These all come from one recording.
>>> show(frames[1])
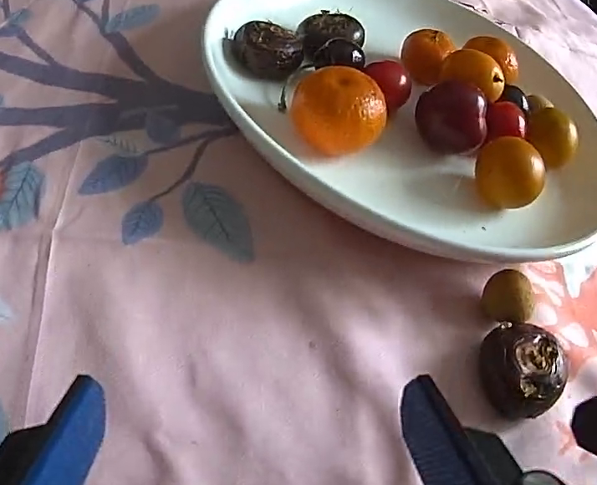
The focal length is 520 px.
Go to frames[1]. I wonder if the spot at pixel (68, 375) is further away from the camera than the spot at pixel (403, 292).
No.
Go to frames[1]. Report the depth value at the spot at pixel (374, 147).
Around 10.3in.
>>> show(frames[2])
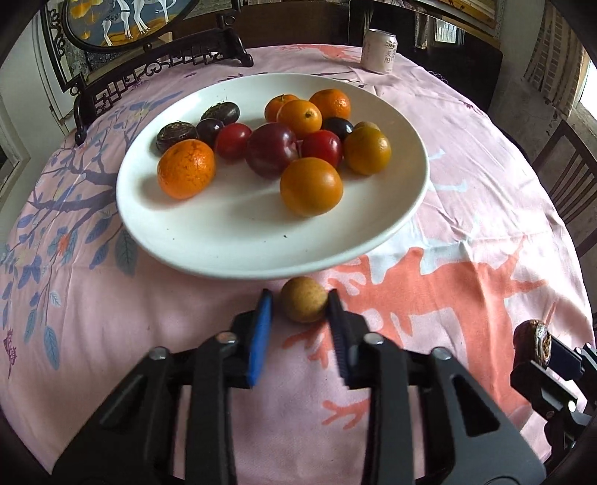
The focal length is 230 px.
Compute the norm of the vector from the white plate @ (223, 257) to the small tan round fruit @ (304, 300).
Around 2.1in.
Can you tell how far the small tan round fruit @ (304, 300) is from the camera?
Around 4.3in.
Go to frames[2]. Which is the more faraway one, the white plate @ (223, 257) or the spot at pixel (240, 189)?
The spot at pixel (240, 189).
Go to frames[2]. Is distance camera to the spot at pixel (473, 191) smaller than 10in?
Yes.
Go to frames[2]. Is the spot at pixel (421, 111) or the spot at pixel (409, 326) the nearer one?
The spot at pixel (409, 326).
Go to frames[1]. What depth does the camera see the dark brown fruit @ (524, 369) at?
Around 7.2in.
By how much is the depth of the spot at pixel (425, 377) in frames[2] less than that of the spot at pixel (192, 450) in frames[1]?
3.7in.
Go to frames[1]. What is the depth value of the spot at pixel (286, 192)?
Around 9.3in.
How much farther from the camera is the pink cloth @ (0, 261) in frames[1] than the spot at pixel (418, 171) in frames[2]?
1.5in.
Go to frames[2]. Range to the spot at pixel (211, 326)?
Around 4.7in.
